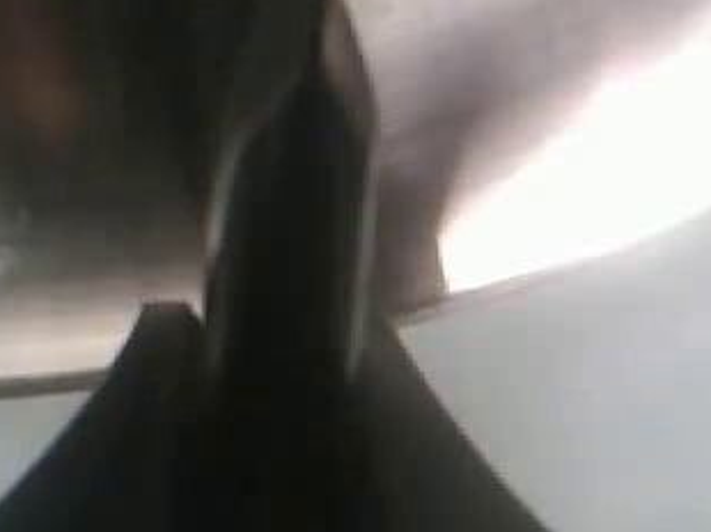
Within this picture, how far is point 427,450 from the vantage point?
0.286 ft

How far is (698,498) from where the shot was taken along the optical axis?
0.613 feet

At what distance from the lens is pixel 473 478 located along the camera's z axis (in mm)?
84

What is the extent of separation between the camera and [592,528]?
0.185 metres

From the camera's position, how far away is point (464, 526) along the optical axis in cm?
7.7

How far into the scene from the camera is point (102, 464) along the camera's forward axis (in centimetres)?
8.4
